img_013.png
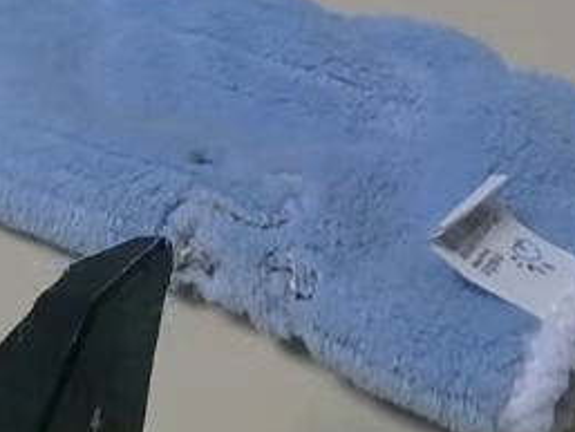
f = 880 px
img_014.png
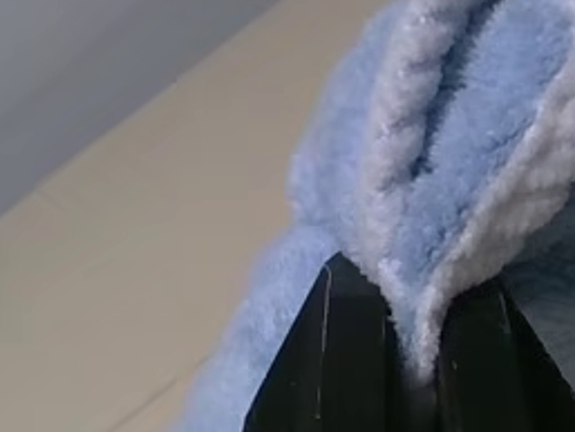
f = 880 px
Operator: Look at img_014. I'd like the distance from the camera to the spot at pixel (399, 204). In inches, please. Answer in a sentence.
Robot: It's roughly 4.5 inches from the lens.
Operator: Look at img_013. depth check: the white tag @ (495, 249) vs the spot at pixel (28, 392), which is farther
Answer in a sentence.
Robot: It's the white tag @ (495, 249).
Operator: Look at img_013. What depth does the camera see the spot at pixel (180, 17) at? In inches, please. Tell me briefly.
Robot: About 10.1 inches from the camera.
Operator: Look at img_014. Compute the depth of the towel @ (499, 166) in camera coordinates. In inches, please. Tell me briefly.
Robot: 4.2 inches or so.
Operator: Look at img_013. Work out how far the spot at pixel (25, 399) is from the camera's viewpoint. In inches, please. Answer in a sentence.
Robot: The camera is 3.4 inches from the spot at pixel (25, 399).
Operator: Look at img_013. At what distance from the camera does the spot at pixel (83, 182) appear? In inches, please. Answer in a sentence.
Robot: It's roughly 9.3 inches from the lens.
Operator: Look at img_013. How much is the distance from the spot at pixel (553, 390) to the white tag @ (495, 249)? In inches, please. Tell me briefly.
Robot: 1.5 inches or so.
